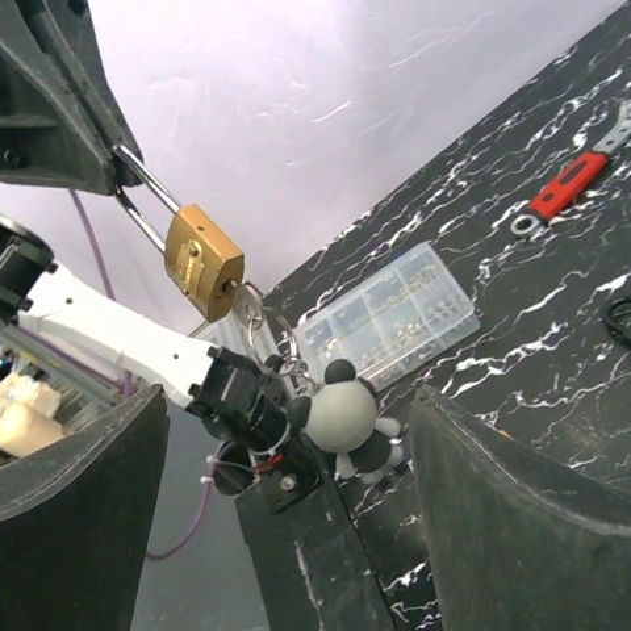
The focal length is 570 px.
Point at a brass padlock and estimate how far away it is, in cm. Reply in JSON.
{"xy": [203, 257], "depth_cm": 17.7}
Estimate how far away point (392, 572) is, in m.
0.515
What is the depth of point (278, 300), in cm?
87.9
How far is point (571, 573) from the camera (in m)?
0.062
